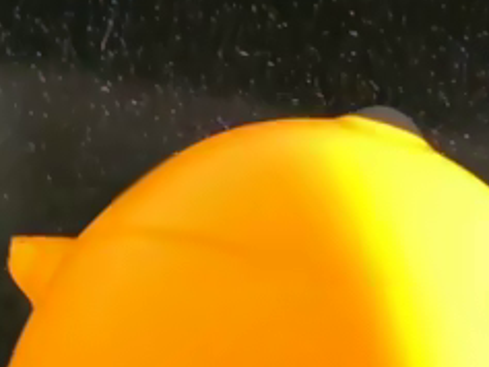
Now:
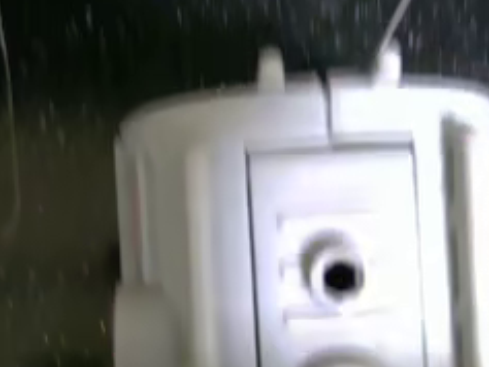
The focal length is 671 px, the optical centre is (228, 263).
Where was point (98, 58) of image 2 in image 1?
out of view
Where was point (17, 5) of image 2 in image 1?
out of view
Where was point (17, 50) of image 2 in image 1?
out of view
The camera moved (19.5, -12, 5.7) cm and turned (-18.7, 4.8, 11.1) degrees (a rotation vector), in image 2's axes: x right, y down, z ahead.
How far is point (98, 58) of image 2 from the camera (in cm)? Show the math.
Same point in image 1: out of view, so can't triangulate
Depth by eye: about 13.7 cm
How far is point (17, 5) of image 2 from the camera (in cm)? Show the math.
Same point in image 1: out of view, so can't triangulate
Depth by eye: about 13.6 cm
